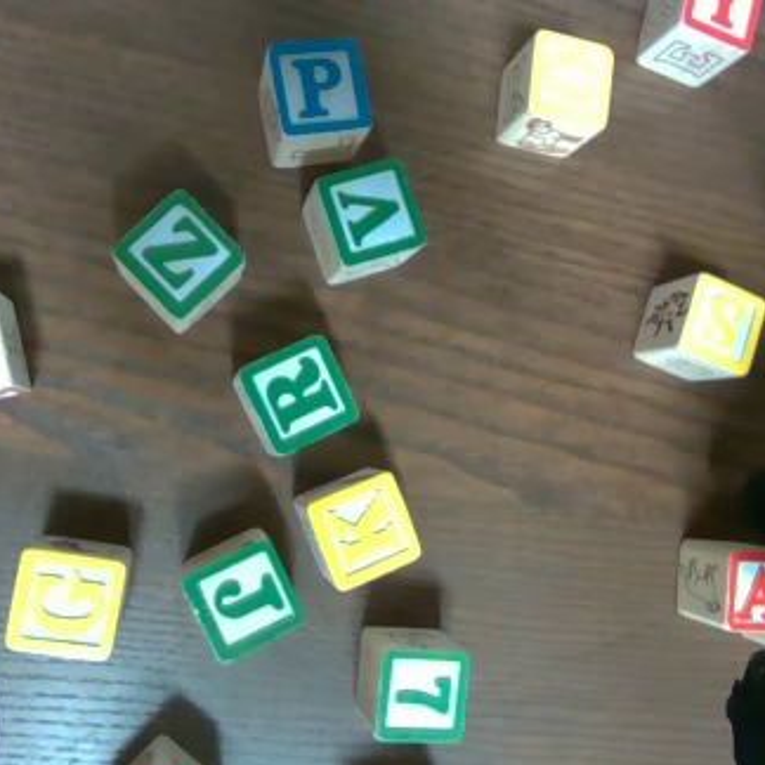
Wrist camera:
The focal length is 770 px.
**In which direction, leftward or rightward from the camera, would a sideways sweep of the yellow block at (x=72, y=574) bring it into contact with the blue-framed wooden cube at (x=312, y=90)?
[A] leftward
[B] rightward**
B

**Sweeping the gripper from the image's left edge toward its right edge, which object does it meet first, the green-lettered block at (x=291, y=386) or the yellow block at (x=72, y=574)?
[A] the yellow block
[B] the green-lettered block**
A

